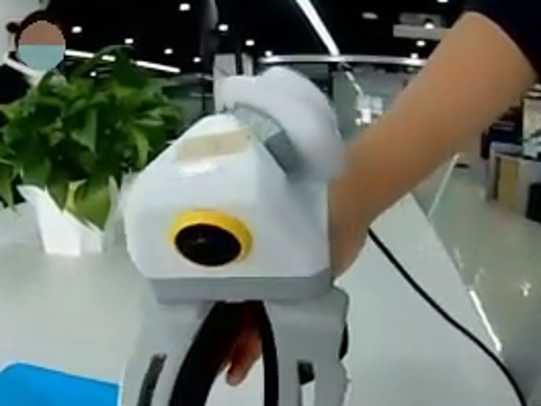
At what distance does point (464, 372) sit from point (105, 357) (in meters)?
0.331

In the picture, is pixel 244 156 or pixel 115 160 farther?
pixel 115 160

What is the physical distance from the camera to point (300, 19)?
537.1 cm

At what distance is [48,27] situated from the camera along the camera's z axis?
1.403 metres

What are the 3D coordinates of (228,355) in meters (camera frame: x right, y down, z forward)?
(-0.018, 0.068, 0.185)

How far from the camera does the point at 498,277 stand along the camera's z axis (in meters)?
3.047

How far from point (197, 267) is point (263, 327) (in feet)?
0.133

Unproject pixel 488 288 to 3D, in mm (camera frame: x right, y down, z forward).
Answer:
(1625, 551, 2859)

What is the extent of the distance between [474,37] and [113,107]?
0.498 m

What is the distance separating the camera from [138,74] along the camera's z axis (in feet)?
2.166

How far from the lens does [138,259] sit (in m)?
0.158

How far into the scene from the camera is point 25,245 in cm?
72.6

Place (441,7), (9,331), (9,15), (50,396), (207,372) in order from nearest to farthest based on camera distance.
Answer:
(207,372)
(50,396)
(9,331)
(9,15)
(441,7)

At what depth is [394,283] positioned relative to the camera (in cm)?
56.2

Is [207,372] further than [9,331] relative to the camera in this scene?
No

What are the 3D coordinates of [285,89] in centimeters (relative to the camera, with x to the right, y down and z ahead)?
(0.6, -4.2, 15.7)

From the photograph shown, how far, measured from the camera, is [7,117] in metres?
0.621

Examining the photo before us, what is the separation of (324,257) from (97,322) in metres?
0.352

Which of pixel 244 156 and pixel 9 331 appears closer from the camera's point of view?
pixel 244 156

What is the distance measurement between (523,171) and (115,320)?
18.344 feet

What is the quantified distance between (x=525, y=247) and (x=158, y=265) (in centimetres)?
462.5

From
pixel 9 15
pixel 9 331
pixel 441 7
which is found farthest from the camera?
pixel 441 7

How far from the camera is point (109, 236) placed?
2.290ft
